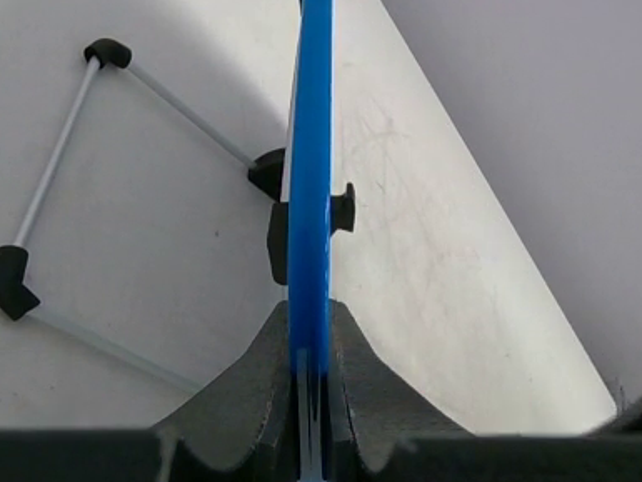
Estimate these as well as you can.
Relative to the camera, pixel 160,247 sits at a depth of 29.9 centimeters.
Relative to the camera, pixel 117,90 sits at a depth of 32.1 centimeters.
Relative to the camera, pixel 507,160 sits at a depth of 82.0 centimeters.
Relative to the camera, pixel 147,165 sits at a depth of 31.6 centimeters.
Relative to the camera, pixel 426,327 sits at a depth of 47.3 centimeters.
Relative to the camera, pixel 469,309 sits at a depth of 55.7 centimeters.
